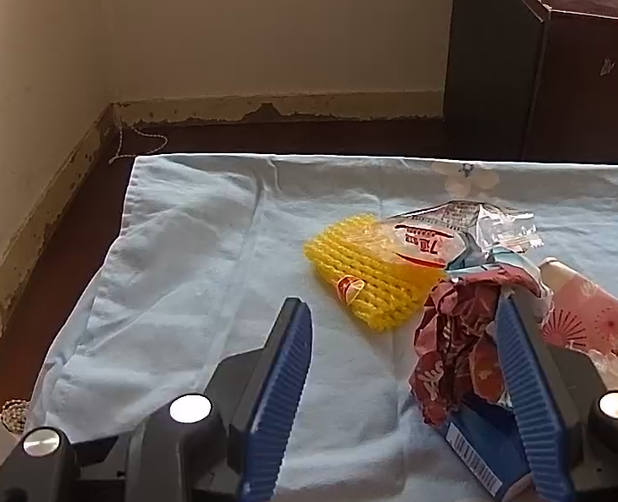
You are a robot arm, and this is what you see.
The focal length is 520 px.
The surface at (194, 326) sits 29.6 centimetres from the camera.
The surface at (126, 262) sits 32.0 centimetres from the camera.
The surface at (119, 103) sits 142.9 centimetres from the camera.
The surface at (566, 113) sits 59.2 centimetres from the camera.
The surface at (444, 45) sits 126.3 centimetres from the camera.
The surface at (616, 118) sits 58.5 centimetres from the camera.
